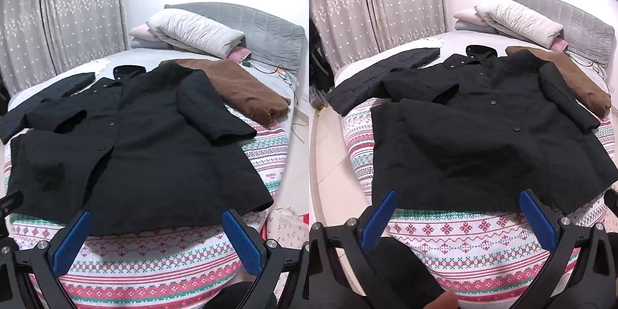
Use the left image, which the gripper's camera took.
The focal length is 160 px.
Q1. Depth of the point at (248, 101) from the viewer? Report lengths in millimeters. Answer in JSON.
A1. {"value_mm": 465}

Q2. does the camera sit more than 100 mm from the point at (143, 244)
Answer in JSON.
A2. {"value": true}

Q3. What depth does the camera see the point at (236, 179) at? Report lengths in millimeters. Answer in JSON.
A3. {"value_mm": 262}

Q4. What's the depth of the point at (120, 160) in this frame? Report lengths in millimeters. Answer in JSON.
A4. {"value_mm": 293}

Q5. Is the point at (211, 107) nearer to the camera than the point at (109, 115), or the other way round? Answer in JSON.
A5. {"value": "point at (211, 107)"}

Q6. Between the point at (120, 160) and the point at (137, 286), what's the distance? Report lengths in millimeters. Answer in JSON.
A6. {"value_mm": 220}

Q7. How far is the point at (143, 244) located from the point at (109, 115)? Report lengths in millimeters. Answer in JSON.
A7. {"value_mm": 397}

Q8. Distance of the point at (137, 286) from the lens? Report lengths in millimeters. Answer in JSON.
A8. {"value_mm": 169}

